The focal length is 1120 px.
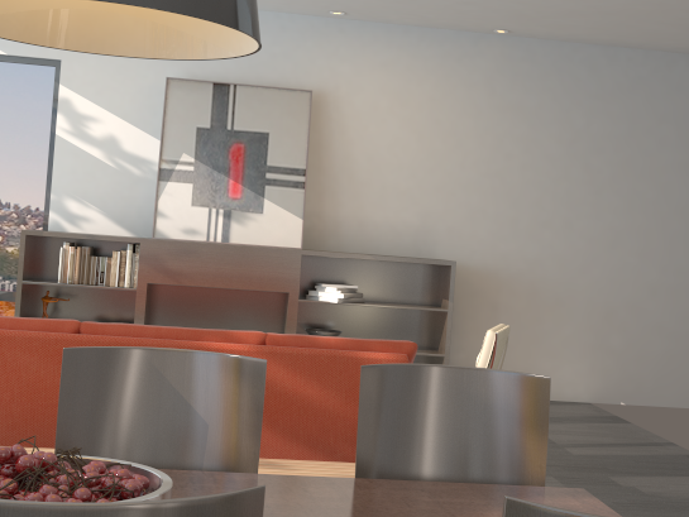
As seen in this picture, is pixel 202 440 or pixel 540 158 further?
pixel 540 158

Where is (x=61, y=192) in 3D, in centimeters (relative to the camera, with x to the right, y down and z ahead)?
(-233, -54, 932)

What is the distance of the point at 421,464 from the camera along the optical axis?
2806 mm

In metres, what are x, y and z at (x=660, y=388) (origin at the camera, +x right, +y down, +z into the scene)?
(2.80, 1.15, 9.88)

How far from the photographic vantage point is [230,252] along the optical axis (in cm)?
880

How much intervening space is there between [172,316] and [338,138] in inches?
82.5

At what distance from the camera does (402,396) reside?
281 cm

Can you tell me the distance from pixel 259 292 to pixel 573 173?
300cm

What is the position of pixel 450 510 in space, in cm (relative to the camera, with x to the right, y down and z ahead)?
(23, 53, 238)

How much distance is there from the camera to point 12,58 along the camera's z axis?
9303 mm

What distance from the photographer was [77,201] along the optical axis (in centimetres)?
934

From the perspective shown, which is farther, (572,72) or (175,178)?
(572,72)

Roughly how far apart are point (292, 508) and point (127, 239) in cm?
663

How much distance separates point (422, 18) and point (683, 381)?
12.9 ft

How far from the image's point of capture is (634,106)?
979cm

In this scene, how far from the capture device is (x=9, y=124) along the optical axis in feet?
30.6

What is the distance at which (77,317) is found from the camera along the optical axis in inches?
363

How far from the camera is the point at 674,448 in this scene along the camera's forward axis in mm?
7719

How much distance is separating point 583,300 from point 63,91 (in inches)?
188

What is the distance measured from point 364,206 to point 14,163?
9.60 feet

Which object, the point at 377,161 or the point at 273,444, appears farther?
the point at 377,161

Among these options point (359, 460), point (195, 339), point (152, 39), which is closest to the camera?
point (152, 39)

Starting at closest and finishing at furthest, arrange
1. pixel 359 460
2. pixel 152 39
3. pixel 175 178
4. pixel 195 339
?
1. pixel 152 39
2. pixel 359 460
3. pixel 195 339
4. pixel 175 178
